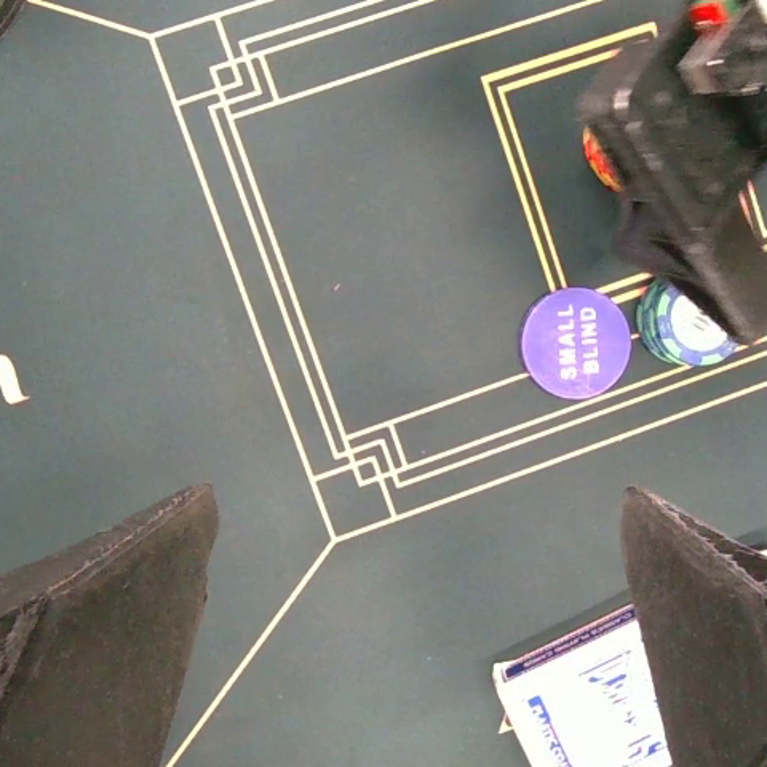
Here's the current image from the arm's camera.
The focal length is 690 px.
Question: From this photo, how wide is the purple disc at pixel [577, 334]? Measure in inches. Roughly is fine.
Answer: 2 in

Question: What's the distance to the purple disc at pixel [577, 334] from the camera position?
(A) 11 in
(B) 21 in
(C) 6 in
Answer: A

